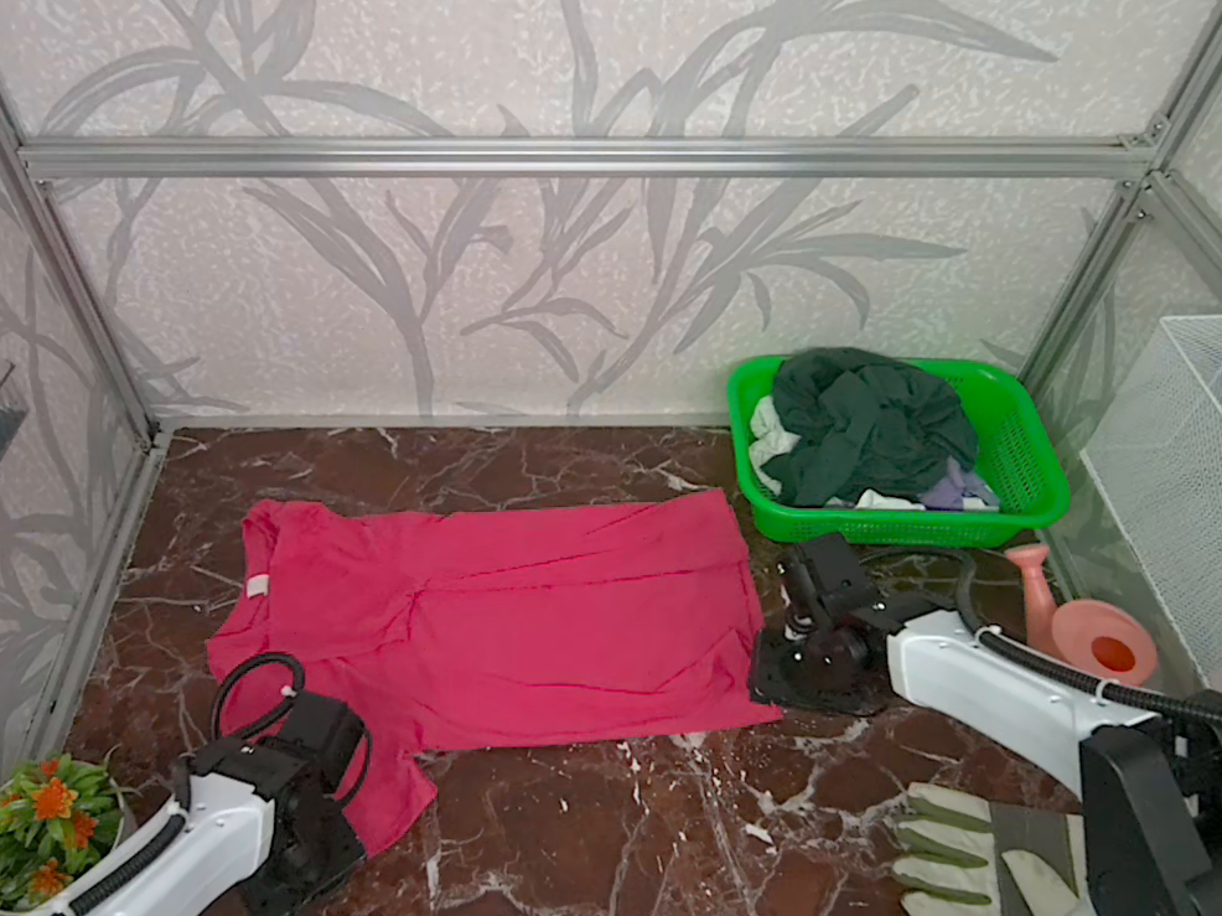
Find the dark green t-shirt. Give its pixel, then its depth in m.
(864, 420), 1.065 m
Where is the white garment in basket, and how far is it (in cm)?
(771, 439), 118.6 cm
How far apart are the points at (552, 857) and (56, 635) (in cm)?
64.5
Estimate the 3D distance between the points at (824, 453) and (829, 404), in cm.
6.0
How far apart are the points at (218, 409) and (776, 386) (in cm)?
75.6
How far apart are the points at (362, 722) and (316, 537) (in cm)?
39.7
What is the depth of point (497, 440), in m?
1.229
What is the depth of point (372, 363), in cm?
120.9
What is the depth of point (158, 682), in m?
0.991
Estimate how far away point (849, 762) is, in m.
0.934
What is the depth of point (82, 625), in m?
1.093
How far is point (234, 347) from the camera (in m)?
1.192
